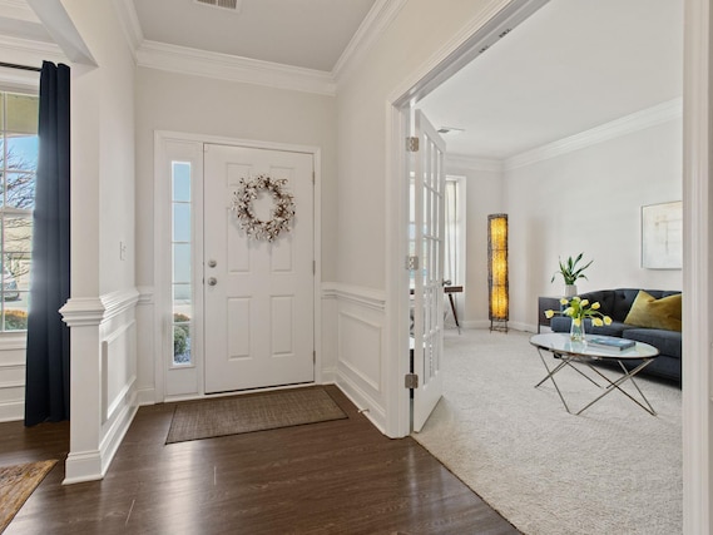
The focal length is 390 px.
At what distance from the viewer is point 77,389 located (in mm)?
2019

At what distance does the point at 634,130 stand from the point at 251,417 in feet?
17.4

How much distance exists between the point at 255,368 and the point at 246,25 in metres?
2.73

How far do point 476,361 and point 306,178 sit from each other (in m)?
2.75

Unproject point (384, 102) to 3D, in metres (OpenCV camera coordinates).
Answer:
(0.19, -1.14, 2.66)

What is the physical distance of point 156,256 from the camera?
3117 millimetres

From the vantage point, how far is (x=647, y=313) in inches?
155

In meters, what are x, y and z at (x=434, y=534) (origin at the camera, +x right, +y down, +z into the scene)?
(0.32, 1.11, 1.61)

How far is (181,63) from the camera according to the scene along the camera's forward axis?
3.17 meters

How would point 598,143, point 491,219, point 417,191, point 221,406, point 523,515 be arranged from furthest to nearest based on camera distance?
1. point 491,219
2. point 598,143
3. point 221,406
4. point 417,191
5. point 523,515

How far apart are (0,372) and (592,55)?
17.1 feet

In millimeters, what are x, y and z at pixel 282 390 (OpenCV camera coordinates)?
(-654, 1086, 3410)

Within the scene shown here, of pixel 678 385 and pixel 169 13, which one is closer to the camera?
pixel 169 13

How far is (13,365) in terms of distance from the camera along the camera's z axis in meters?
2.79

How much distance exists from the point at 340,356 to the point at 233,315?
1.02m

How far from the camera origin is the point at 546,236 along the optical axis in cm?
595

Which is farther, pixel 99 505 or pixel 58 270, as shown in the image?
pixel 58 270

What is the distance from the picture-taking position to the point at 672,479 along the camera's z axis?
78.3 inches

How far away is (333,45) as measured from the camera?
310 centimetres

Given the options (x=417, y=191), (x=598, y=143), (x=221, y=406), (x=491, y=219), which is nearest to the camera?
(x=417, y=191)

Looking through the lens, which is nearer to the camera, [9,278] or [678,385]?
[9,278]

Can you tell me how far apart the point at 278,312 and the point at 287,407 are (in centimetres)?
85

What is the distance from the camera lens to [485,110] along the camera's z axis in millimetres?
4473
